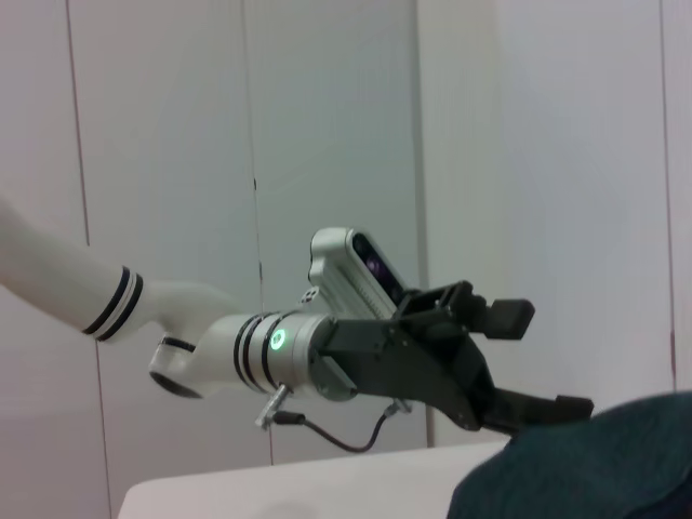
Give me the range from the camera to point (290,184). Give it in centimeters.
130.1cm.

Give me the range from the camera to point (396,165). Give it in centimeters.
132.4cm.

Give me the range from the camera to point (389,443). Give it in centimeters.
137.6cm.

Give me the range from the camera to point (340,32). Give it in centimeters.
128.0cm.

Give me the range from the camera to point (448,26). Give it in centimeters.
110.7cm.

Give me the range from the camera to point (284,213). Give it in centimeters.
130.6cm.

